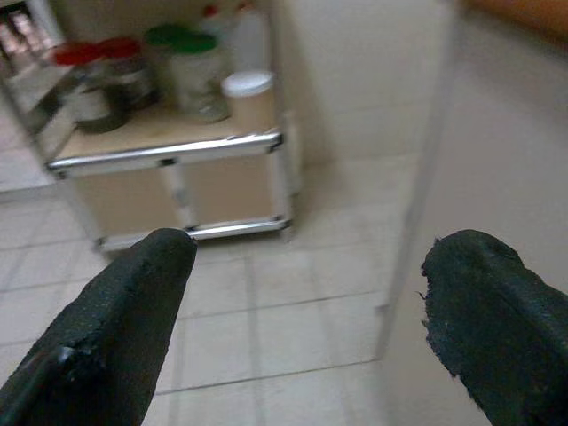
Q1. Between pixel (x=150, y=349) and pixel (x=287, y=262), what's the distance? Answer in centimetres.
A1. 98 centimetres.

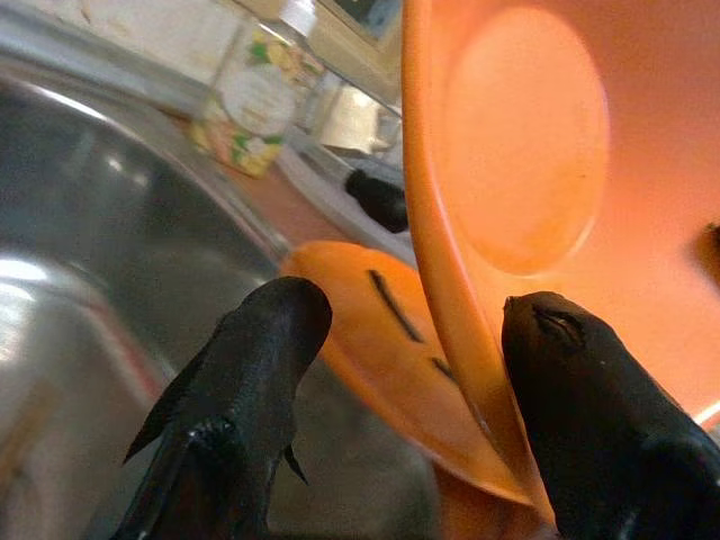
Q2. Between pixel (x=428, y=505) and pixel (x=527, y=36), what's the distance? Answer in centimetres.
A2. 20 centimetres.

